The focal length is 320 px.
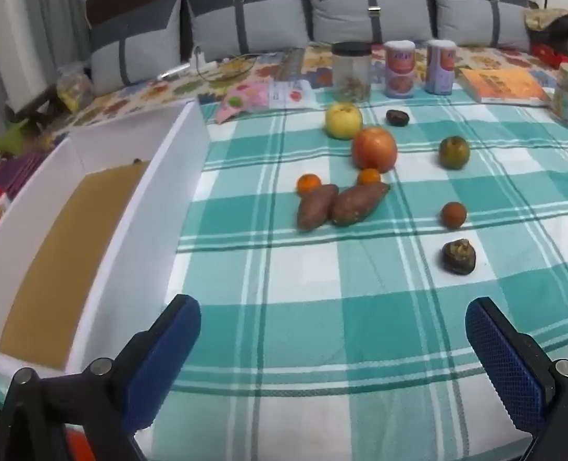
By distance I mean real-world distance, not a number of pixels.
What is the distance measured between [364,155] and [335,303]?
0.714 ft

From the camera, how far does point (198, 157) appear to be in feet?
1.677

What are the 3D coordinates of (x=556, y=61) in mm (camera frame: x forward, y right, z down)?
(873, 1170, -735)

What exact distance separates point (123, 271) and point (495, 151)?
1.811 ft

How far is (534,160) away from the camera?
1.324 feet

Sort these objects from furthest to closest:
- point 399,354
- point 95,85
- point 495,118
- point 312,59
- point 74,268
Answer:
point 95,85
point 312,59
point 495,118
point 74,268
point 399,354

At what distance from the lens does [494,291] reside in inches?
10.96

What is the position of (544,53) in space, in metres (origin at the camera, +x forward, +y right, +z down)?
(0.948, 1.180, -0.816)

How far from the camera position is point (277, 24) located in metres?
1.203

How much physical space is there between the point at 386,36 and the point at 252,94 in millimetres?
944

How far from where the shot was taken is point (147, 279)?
1.062 feet

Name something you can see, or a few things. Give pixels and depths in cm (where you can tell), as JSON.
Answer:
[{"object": "yellow apple", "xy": [343, 120], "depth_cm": 49.7}, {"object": "teal checked tablecloth", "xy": [388, 331], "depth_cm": 27.9}, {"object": "red apple", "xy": [375, 149], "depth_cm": 41.5}, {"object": "white box", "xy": [49, 227]}, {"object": "dark wrinkled fruit", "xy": [459, 257], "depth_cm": 29.2}]

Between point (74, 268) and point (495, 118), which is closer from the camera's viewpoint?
point (74, 268)

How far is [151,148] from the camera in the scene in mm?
570

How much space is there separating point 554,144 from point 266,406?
623mm

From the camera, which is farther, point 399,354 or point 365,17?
point 365,17

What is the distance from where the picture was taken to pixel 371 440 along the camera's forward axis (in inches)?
8.40

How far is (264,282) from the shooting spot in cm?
34.8
